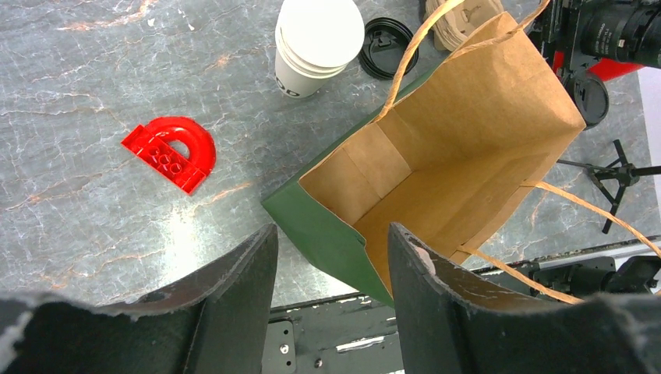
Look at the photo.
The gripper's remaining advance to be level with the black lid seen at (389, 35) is 423 millimetres.
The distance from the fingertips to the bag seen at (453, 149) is 297 millimetres.
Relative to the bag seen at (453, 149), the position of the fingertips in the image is lower.
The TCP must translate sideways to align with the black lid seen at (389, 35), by 86 millimetres to the right.
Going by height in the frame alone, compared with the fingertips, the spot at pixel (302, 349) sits lower.
